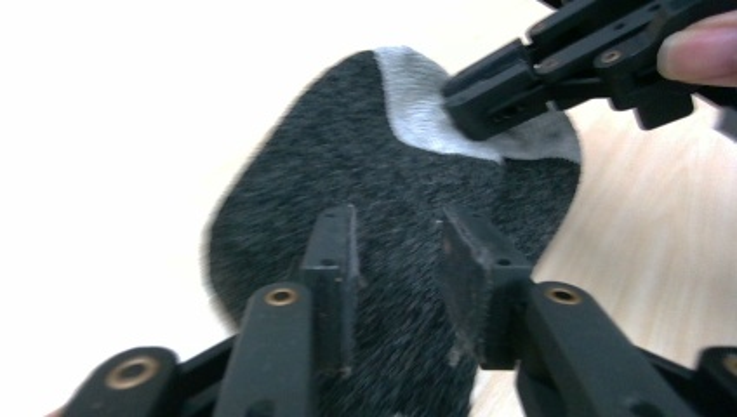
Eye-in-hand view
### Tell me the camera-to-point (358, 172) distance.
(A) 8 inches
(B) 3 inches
A

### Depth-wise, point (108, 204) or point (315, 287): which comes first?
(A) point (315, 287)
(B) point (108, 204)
A

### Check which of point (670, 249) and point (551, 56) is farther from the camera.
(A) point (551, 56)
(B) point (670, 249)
B

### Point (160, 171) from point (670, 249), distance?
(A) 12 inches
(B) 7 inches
A

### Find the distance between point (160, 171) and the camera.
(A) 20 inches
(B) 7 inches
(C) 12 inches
B

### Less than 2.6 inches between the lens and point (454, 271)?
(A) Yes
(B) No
B

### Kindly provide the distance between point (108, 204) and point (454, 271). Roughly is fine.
6 inches.

